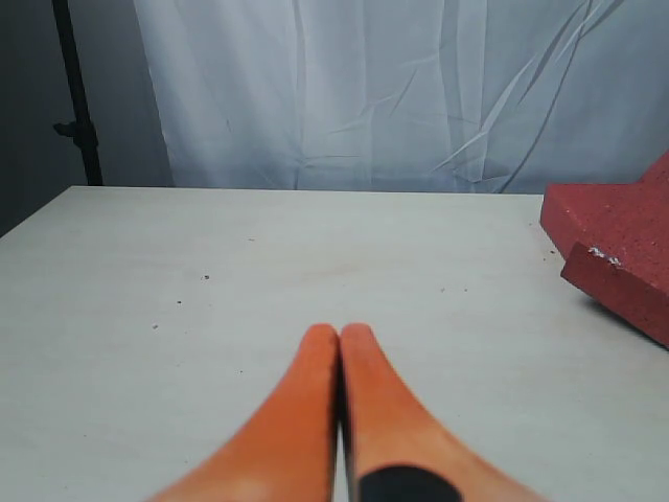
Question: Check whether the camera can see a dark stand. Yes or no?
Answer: yes

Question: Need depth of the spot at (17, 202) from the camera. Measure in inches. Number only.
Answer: 33.2

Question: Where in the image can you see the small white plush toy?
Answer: no small white plush toy visible

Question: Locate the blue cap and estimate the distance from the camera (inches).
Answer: can't see any blue cap

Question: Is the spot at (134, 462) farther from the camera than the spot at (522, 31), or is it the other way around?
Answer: spot at (522, 31)

